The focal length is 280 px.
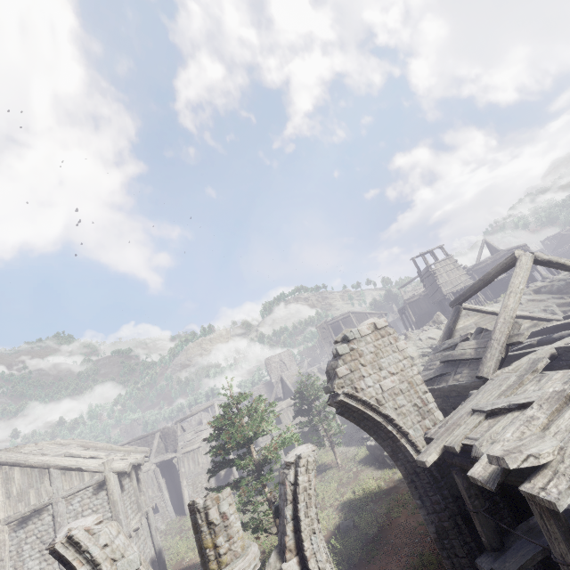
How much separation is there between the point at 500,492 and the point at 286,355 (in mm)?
54243

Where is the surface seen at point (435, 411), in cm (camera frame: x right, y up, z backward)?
(481, -402, -909)

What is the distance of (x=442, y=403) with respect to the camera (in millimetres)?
10414

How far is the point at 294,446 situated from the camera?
31.7 metres

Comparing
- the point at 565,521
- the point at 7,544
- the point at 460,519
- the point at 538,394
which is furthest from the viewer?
the point at 7,544

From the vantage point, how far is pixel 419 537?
11859 mm

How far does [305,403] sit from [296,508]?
16870 mm

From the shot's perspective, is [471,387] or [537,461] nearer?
[537,461]

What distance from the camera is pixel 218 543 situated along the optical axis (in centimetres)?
602

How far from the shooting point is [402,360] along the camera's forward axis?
9.57 meters

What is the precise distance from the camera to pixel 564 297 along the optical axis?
23.4 meters

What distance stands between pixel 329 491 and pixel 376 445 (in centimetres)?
457

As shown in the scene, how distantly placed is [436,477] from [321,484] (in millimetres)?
14258

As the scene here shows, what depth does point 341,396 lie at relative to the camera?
26.9 feet

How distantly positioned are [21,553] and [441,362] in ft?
67.9

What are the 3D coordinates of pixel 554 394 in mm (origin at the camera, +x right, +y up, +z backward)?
(5022, -2050, -5312)

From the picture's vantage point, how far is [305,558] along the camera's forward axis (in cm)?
621

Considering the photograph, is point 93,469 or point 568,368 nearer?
point 568,368

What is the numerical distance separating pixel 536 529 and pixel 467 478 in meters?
1.68

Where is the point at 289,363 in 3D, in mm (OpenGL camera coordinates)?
(856, -16844, -60906)

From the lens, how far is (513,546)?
634 cm

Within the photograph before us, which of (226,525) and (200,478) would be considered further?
(200,478)

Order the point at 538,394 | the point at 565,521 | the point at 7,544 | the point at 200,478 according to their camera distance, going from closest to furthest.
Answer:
the point at 565,521, the point at 538,394, the point at 7,544, the point at 200,478
